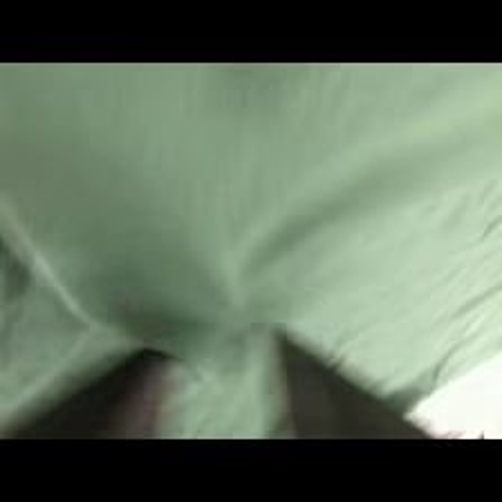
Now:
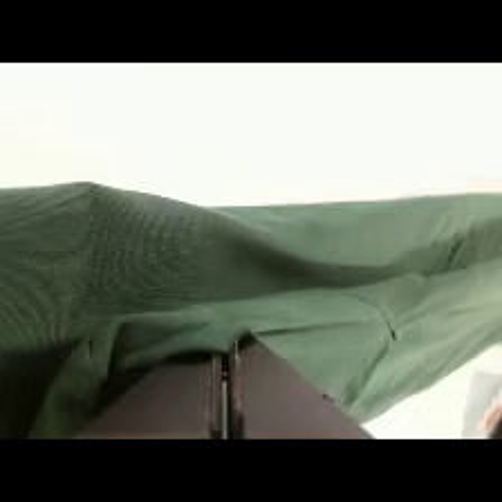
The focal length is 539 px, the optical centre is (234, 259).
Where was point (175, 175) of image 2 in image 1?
out of view
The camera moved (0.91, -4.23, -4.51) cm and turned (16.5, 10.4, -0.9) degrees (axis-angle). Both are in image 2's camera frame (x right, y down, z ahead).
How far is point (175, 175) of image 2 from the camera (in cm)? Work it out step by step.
Match in image 1: out of view, so can't triangulate
Depth ≈ 19.7 cm
